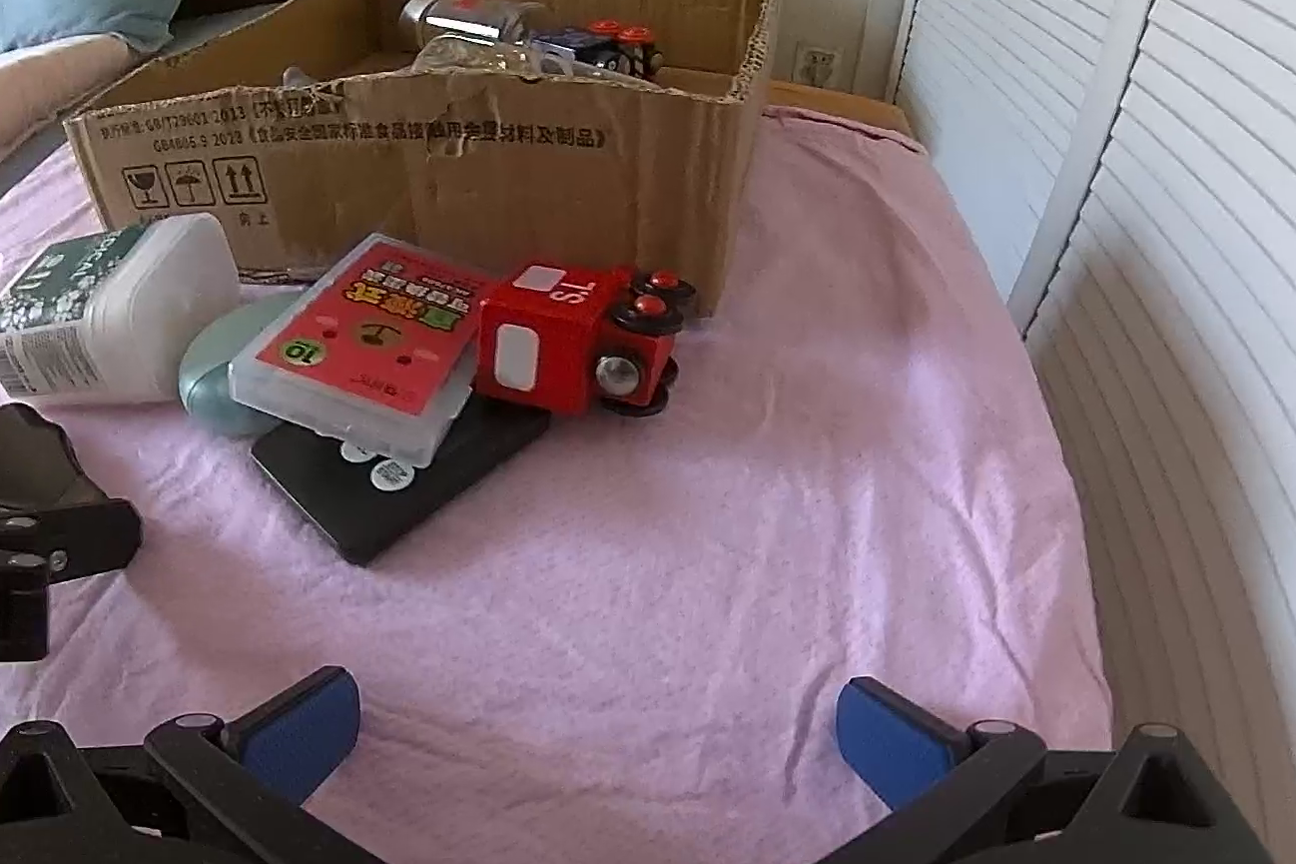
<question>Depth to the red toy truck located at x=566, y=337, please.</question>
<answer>17.7 centimetres</answer>
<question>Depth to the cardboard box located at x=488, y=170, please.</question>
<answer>19.7 centimetres</answer>
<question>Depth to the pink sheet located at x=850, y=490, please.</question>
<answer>18.7 centimetres</answer>
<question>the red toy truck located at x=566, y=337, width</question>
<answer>4.8 centimetres</answer>
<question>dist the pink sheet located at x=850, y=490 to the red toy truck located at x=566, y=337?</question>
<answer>8.3 centimetres</answer>
